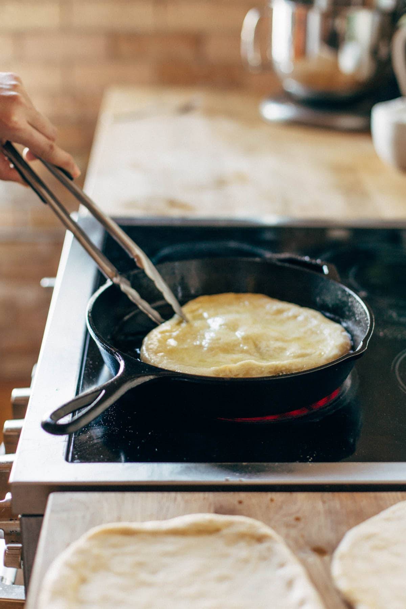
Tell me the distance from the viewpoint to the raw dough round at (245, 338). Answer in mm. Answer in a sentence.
Along the camera's viewing axis, the raw dough round at (245, 338) is 1061 millimetres out.
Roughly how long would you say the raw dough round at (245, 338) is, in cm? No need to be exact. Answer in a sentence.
In the real world, the longest dimension of the raw dough round at (245, 338) is about 21 centimetres.
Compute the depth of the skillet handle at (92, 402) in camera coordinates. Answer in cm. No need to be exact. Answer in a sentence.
The distance between the lens and the skillet handle at (92, 402) is 91 centimetres.
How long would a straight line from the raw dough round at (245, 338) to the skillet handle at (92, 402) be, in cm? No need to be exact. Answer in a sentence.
distance from the raw dough round at (245, 338) to the skillet handle at (92, 402) is roughly 21 centimetres
